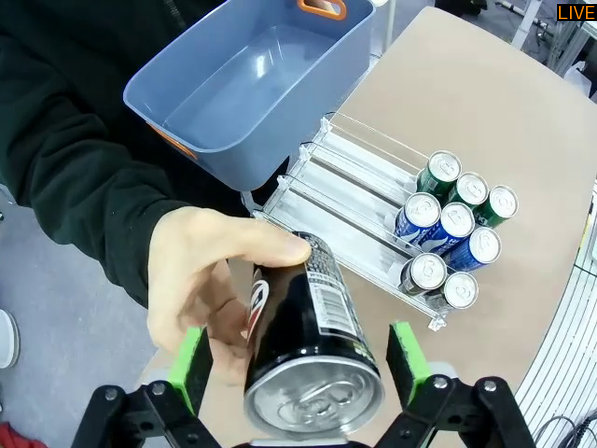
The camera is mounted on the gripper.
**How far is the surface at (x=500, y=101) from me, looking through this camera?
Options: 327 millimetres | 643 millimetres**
643 millimetres

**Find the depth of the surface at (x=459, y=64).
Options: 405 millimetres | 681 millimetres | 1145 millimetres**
681 millimetres

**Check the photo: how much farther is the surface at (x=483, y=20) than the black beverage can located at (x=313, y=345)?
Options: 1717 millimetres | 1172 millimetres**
1717 millimetres

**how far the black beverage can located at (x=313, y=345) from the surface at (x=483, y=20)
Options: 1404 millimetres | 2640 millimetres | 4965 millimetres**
2640 millimetres

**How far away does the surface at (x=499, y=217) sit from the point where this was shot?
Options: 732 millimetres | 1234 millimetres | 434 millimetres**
434 millimetres

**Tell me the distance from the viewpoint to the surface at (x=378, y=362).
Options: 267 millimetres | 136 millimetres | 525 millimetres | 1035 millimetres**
525 millimetres

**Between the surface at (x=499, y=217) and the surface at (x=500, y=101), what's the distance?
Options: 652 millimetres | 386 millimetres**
386 millimetres

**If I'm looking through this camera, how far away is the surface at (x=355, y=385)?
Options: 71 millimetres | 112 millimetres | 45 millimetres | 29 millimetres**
112 millimetres

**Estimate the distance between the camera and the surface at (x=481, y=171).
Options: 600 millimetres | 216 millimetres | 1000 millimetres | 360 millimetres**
600 millimetres

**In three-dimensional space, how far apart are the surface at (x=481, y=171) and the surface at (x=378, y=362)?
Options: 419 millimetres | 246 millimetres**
419 millimetres

